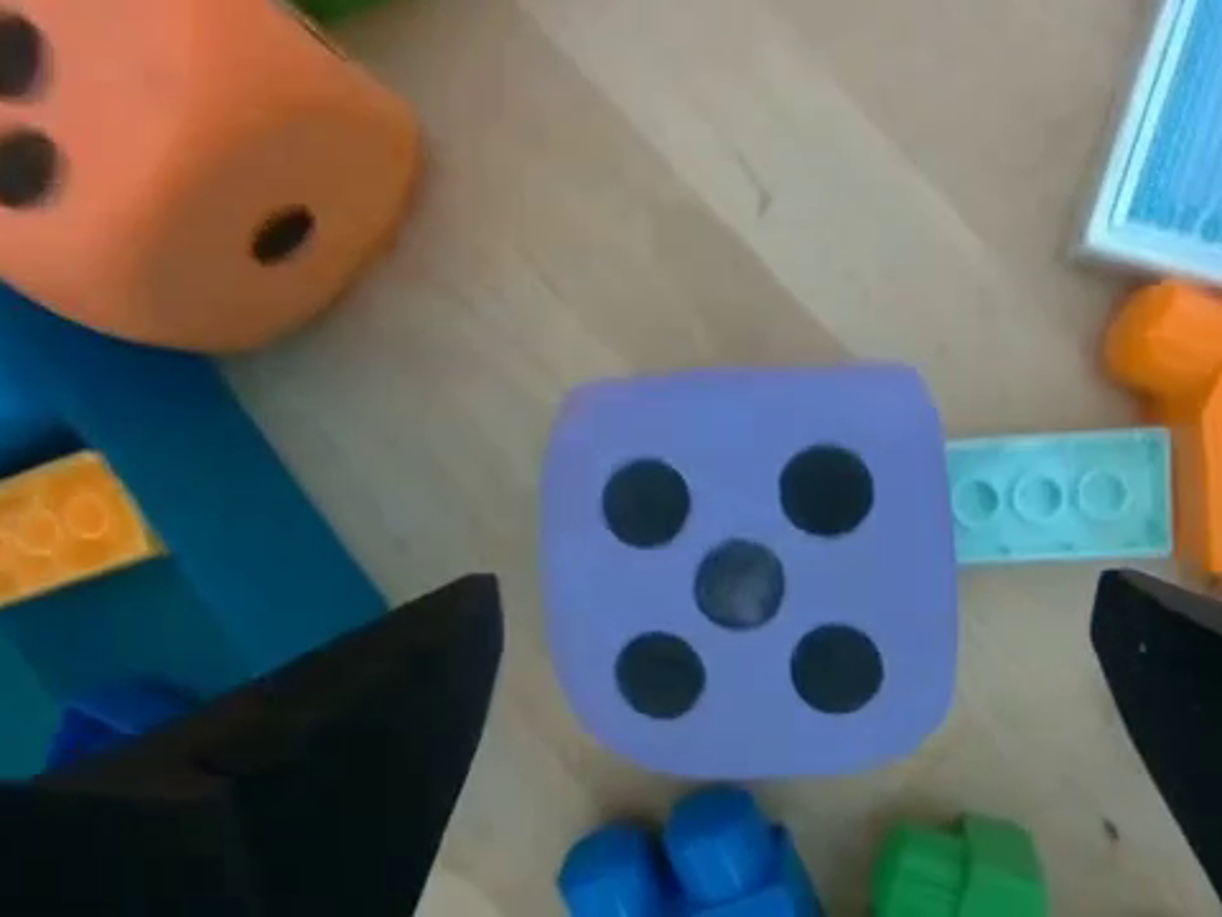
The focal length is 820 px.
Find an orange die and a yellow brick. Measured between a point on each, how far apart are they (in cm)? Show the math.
Orange die: at (141, 179), depth ≈ 16.0 cm
Yellow brick: at (39, 538), depth ≈ 22.7 cm
Difference across the image ≈ 10.8 cm
Depth difference = 22.7 − 16.0 = 6.7 cm
Total distance = √(difference across the image² + depth difference²) = √(10.8² + 6.7²) = 12.7 cm
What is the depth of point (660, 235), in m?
0.229
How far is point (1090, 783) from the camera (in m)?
0.224
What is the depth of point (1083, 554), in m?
0.209
